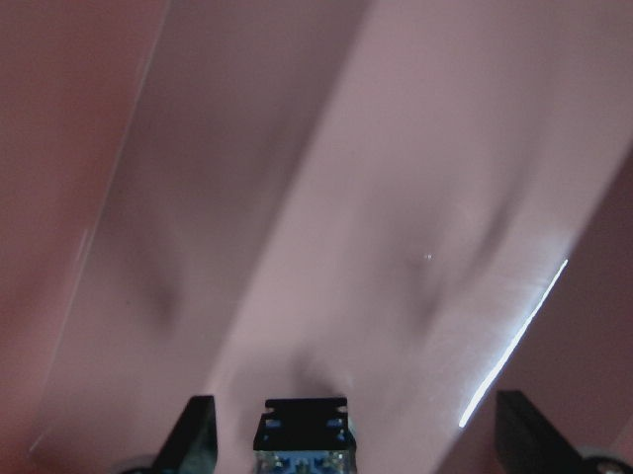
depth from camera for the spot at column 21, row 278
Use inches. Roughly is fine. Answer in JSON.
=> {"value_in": 5}
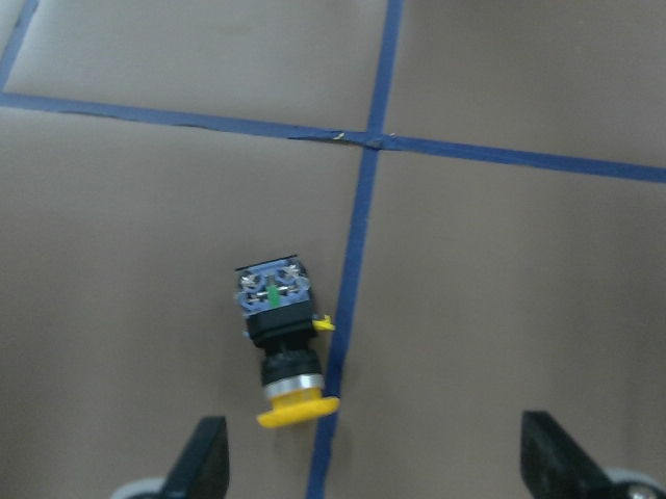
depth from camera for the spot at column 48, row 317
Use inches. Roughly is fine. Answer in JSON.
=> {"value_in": 10}
